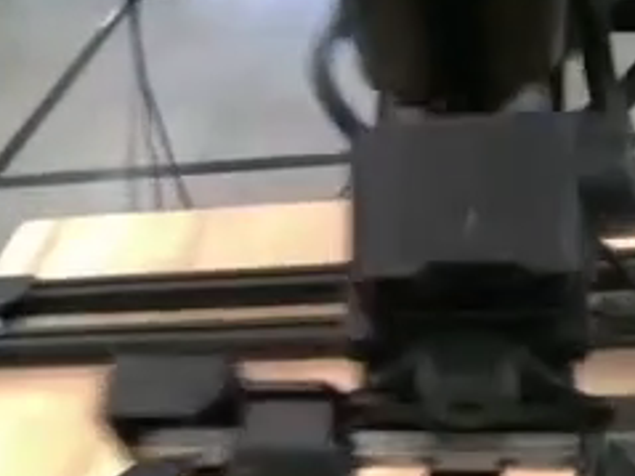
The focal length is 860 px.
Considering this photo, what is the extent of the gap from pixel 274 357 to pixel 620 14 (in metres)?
0.482

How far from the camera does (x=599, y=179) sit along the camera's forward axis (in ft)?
0.542

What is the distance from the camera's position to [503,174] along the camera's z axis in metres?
0.169

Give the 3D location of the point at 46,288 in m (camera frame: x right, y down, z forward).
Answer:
(-0.194, 0.037, 0.615)

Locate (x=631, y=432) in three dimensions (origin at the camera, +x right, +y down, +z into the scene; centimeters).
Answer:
(7.4, 4.6, 19.9)

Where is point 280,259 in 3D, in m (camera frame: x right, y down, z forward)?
(-0.027, 0.016, 0.617)

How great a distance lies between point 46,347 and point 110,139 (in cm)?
231.5

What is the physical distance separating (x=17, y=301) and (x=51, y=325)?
3.5cm

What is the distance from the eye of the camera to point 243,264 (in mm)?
619

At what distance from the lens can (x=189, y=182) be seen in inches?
98.12

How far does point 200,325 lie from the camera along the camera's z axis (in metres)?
0.562

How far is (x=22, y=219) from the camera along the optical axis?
2464 mm

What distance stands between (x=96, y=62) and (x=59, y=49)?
271 mm

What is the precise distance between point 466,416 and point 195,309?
15.73 inches

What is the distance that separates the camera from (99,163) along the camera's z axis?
266.8 centimetres

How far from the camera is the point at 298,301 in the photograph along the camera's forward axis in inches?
22.37

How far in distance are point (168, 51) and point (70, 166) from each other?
2.624 ft

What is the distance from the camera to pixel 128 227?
69.0 centimetres
